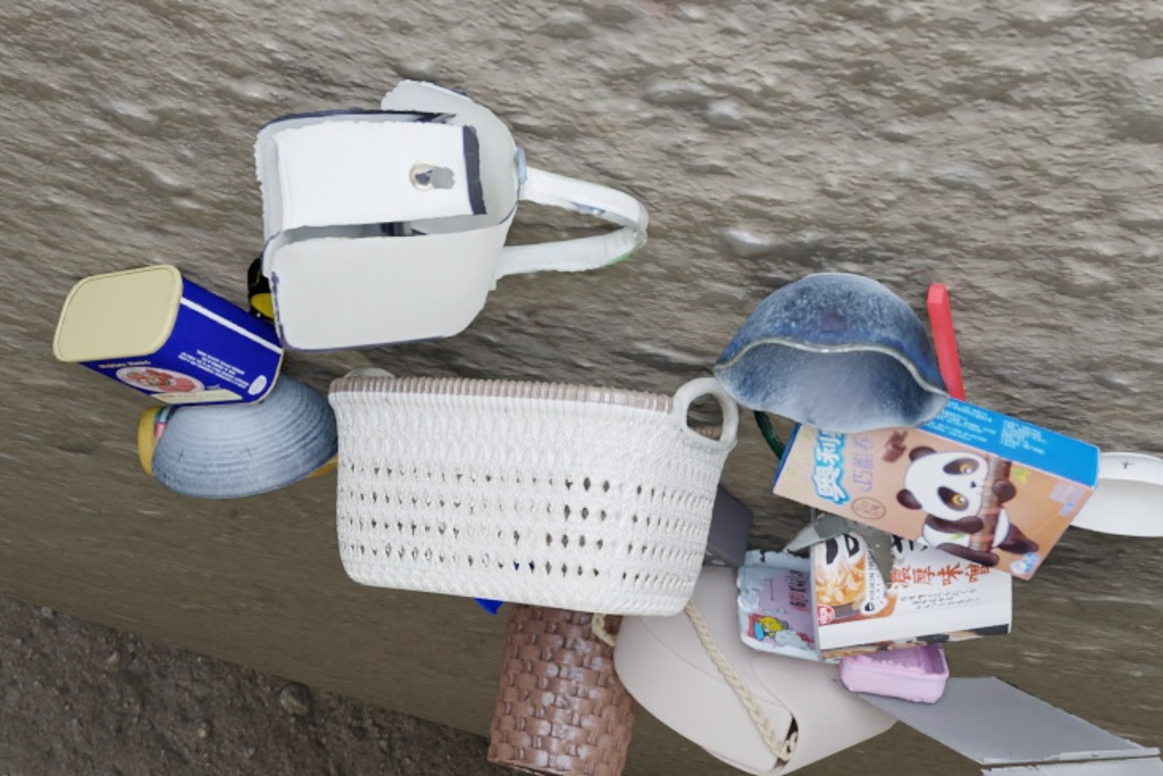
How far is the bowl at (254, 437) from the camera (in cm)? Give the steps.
Edges: (150, 468), (335, 417)
Actual size ≈ 13.1 cm
Size in the image = √((335 − 150)² + (468 − 417)²) = 192 px
Focal length ≈ 1460 px
Depth = focal length × actual size ÷ size in the image = 1460 × 13.1 ÷ 192 = 99.6 cm
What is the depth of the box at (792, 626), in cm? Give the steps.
Edges: (737, 585), (948, 677)
Actual size ≈ 17.5 cm
Size in the image = √((948 − 737)² + (677 − 585)²) = 230 px
Depth = focal length × actual size ÷ size in the image = 1460 × 17.5 ÷ 230 = 111.1 cm
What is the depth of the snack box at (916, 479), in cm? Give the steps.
Edges: (798, 425), (1076, 520)
Actual size ≈ 15.9 cm
Size in the image = √((1076 − 798)² + (520 − 425)²) = 294 px
Depth = focal length × actual size ÷ size in the image = 1460 × 15.9 ÷ 294 = 79.0 cm
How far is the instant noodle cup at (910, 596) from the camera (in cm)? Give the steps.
Edges: (810, 587), (1012, 587)
Actual size ≈ 13.5 cm
Size in the image = 1012 − 810 = 202 px
Depth = focal length × actual size ÷ size in the image = 1460 × 13.5 ÷ 202 = 97.6 cm
